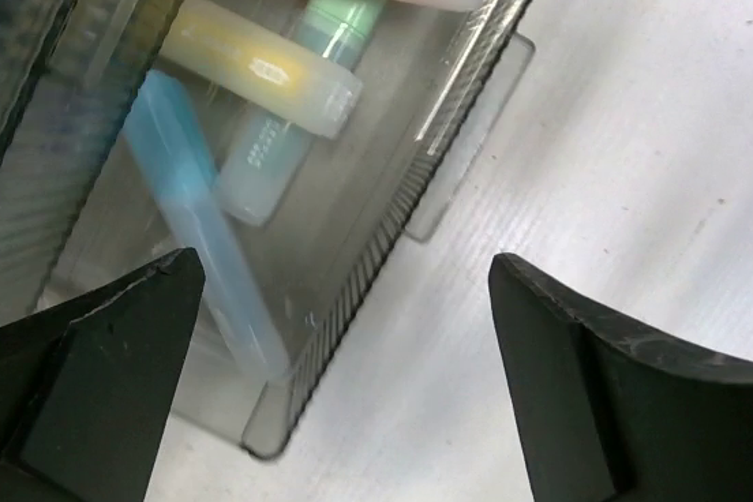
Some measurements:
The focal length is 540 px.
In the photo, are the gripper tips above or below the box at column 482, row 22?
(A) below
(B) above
(A) below
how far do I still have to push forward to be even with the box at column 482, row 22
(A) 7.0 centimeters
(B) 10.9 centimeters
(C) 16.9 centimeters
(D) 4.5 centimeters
(B) 10.9 centimeters
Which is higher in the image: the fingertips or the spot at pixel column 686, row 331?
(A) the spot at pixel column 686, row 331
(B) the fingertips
(B) the fingertips
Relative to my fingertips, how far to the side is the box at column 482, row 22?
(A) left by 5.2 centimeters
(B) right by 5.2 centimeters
(B) right by 5.2 centimeters
